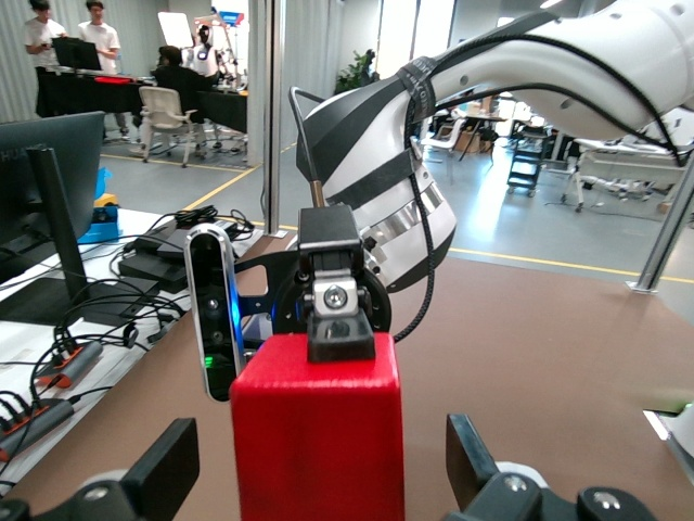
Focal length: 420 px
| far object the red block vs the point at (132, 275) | point at (132, 275) |
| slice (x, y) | not in view |
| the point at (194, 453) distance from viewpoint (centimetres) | 14.9 |
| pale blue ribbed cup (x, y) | not in frame |
